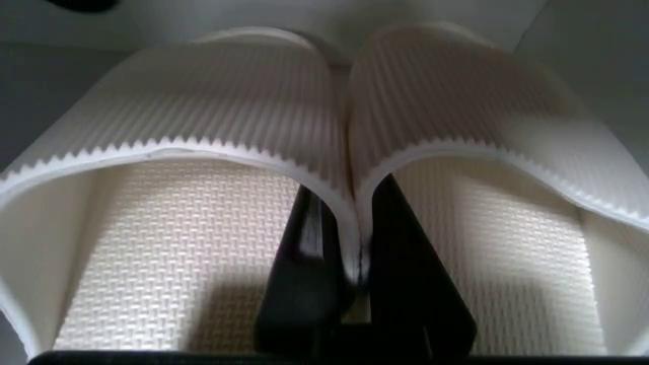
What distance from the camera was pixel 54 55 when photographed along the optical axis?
0.640 feet

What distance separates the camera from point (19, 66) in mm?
193

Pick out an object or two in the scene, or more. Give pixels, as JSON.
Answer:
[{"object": "white slippers", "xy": [203, 132]}]

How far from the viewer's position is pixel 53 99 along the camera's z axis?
18.4 cm

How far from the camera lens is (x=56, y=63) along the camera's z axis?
0.194m

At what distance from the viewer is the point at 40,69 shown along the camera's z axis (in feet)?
0.632
